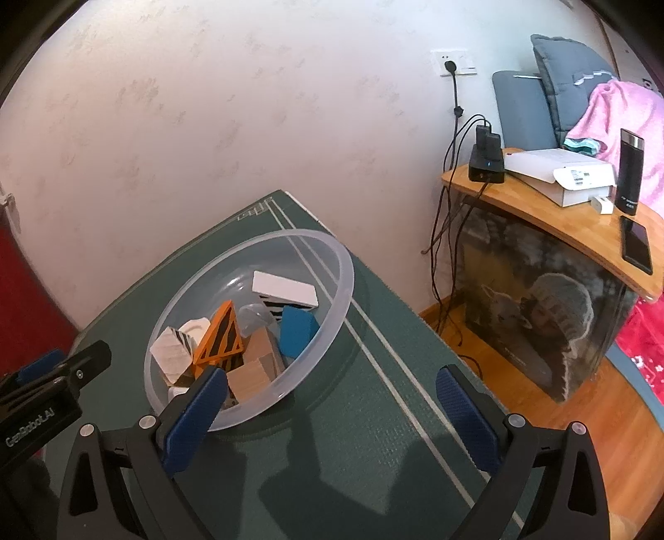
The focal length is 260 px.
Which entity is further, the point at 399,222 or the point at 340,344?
the point at 399,222

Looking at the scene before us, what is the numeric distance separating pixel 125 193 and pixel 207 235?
0.820ft

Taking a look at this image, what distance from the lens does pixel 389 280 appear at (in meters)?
0.775

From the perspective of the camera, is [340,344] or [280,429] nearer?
[280,429]

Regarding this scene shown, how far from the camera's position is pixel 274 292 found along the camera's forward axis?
0.671 feet

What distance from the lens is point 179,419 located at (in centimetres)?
6.6

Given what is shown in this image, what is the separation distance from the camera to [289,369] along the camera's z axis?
0.136m

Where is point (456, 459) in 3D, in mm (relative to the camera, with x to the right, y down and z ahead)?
(64, 87, 101)

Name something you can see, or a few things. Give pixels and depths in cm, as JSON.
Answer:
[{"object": "bowl", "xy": [347, 270], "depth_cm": 18.8}]

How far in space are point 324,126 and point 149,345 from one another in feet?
1.767

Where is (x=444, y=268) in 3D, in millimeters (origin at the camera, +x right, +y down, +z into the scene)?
(370, -80, 803)

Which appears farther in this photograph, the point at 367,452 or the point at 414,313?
the point at 414,313

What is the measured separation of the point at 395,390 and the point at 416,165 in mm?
633

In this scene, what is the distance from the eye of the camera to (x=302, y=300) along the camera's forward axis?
0.213m

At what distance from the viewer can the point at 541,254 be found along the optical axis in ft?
1.385

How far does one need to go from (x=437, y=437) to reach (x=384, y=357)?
0.215 feet

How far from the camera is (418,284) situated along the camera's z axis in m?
0.820

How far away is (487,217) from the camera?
53.0 cm
